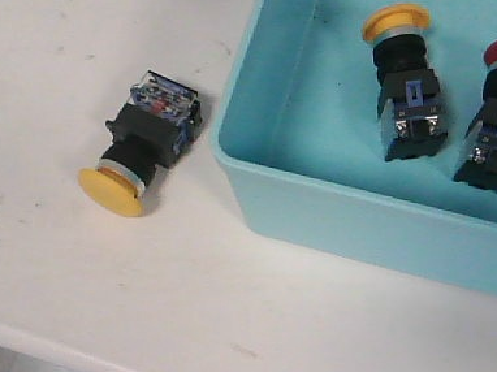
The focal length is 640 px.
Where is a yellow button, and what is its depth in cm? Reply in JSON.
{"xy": [109, 189], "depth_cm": 34.4}
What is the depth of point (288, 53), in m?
0.366
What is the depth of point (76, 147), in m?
0.383
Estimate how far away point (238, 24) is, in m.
0.413
